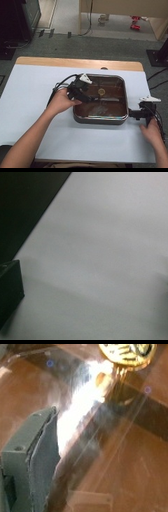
[request] For this image, determine the depth of the spot at (x=86, y=479). Tell me briefly.
[reply] The camera is 193 mm from the spot at (x=86, y=479).
[request] From the camera, how far is the spot at (x=33, y=401)? Tell me briefly.
[reply] About 217 mm.
[request] Find the distance between the spot at (x=117, y=495) and the spot at (x=71, y=417). Tell me briefly.
[reply] They're about 75 mm apart.
[request] distance camera the spot at (x=72, y=493)
Tell me briefly.
[reply] Estimated at 189 mm.
[request] The spot at (x=72, y=424) is less than 90 mm from camera, true? Write 1 for yes and 0 for no.
[reply] 0
[request] If I'm looking through this camera, how far away is the spot at (x=117, y=495)? Tell me briefly.
[reply] 189 mm from the camera.
[request] distance from camera to the spot at (x=103, y=419)? Tell me briefly.
[reply] 210 mm from the camera.
